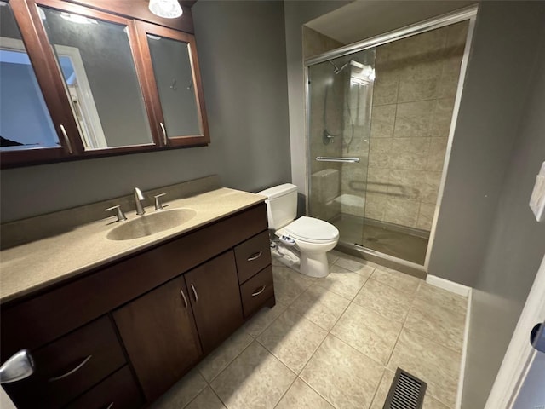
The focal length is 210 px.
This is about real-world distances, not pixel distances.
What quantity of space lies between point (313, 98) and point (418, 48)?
44.3 inches

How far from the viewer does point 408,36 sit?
56.9 inches

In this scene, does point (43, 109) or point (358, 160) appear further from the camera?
point (358, 160)

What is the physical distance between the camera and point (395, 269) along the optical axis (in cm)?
189

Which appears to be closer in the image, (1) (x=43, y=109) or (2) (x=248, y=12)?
(1) (x=43, y=109)

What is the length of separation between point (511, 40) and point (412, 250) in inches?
66.8

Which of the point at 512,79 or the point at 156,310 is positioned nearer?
the point at 156,310

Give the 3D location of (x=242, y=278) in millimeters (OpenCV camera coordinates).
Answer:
(-184, 448, 1285)

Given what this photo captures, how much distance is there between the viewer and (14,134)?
0.88 metres

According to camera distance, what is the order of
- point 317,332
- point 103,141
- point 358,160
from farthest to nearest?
1. point 358,160
2. point 317,332
3. point 103,141

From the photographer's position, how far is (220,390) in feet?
3.61

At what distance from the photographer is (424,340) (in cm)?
127

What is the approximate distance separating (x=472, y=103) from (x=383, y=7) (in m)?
1.00

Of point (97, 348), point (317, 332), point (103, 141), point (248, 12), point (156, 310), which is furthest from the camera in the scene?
point (248, 12)

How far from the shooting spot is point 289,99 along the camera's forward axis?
2.13 meters

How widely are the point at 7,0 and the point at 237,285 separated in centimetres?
157

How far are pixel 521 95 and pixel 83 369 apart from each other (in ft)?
7.72

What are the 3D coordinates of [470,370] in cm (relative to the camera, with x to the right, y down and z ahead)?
(88, 74, 94)

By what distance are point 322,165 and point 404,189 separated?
1015mm

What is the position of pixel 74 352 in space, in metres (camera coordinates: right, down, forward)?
(-0.69, 0.51, 0.74)

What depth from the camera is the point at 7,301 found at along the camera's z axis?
1.94 feet

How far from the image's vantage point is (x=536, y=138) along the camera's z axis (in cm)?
74

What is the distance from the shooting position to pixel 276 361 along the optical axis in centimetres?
121
